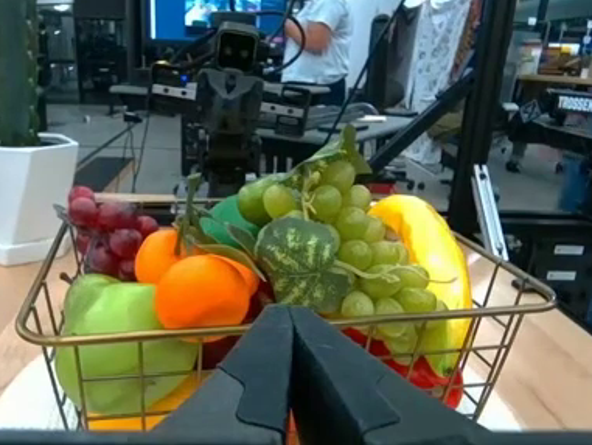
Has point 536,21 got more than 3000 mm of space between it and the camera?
yes

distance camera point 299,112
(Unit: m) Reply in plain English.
Measured from the camera, point 299,112 is 0.602 m away.

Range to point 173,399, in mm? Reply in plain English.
The range from the camera to point 173,399 is 241 mm.

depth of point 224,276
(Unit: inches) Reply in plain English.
Point 224,276 is at a depth of 8.7 in.

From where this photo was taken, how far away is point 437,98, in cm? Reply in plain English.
Along the camera's viewing axis, point 437,98 is 75.7 cm out.

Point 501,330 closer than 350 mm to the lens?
no

